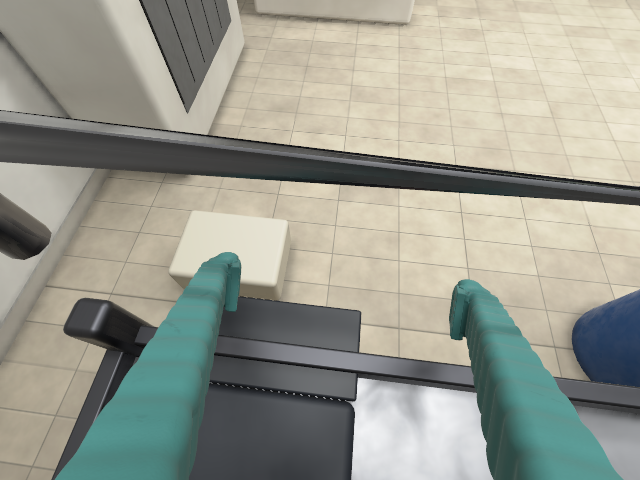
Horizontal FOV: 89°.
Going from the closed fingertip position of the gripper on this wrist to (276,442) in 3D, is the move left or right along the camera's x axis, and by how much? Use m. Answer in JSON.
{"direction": "left", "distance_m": 0.061}

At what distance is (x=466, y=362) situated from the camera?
1.230m

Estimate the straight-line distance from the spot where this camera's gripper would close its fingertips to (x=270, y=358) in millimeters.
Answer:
102

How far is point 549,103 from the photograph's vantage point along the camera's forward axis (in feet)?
6.443

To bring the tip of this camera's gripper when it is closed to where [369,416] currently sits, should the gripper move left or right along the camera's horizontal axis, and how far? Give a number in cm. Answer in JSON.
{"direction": "right", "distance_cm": 2.9}

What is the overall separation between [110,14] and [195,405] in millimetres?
1335

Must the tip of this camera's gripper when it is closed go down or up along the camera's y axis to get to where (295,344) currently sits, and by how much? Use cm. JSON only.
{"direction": "down", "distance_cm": 6.0}

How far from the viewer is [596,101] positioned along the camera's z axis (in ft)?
6.482

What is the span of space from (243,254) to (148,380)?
1.180 m

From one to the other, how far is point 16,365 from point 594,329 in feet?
7.006

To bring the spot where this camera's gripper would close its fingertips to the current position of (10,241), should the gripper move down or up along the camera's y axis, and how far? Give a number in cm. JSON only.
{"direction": "up", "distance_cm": 4.5}

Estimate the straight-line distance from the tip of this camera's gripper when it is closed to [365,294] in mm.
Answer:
1091

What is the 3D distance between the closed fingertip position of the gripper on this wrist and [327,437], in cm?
13.3

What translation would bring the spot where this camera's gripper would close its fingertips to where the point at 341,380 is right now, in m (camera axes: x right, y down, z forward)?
(-0.001, 0.091, 0.018)

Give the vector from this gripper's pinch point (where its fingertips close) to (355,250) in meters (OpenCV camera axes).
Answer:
(0.139, 0.001, 1.164)

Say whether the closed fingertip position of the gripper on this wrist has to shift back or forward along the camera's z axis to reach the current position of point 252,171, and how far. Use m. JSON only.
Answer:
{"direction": "back", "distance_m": 0.149}

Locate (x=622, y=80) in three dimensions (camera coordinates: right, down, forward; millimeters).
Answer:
(1943, -1024, 2078)

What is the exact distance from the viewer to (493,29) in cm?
236.0

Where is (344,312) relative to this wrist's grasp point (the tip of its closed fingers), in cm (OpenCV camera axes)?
(0.5, 3.2, 5.1)

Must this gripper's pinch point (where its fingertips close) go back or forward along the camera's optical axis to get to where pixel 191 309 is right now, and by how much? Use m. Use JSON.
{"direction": "back", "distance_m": 0.142}
